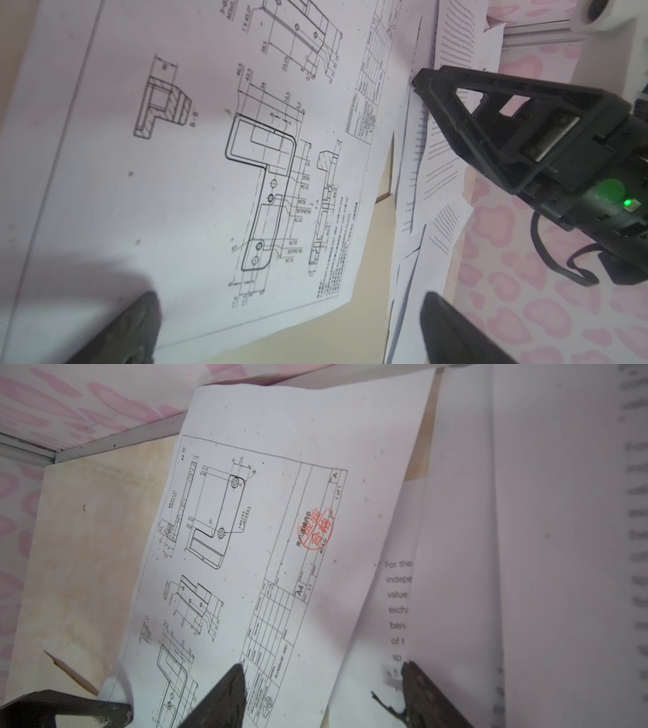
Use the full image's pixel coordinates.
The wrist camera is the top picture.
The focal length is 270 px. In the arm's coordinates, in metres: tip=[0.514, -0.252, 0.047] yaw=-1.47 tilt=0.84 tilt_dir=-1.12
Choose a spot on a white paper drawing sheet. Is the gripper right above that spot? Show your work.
White paper drawing sheet: at (182, 171)
Spot straight below the gripper: (227, 265)
Error right in the picture ≈ -0.016 m
Error up in the picture ≈ 0.042 m
Picture right, in the arm's axes = (cos(yaw), sin(yaw)) = (cos(-1.47), sin(-1.47)) = (0.101, -0.995)
Picture up, in the arm's axes = (-sin(yaw), cos(yaw)) = (0.995, 0.101)
Move = error right × picture right + error up × picture up = -0.016 × (0.101, -0.995) + 0.042 × (0.995, 0.101) = (0.040, 0.020) m
Target = tip + move = (0.514, -0.252) + (0.040, 0.020) = (0.554, -0.232) m
Distance to move = √(0.040² + 0.020²) = 0.045 m
Lined up (within 0.02 m)? 0.045 ≥ 0.02, so no
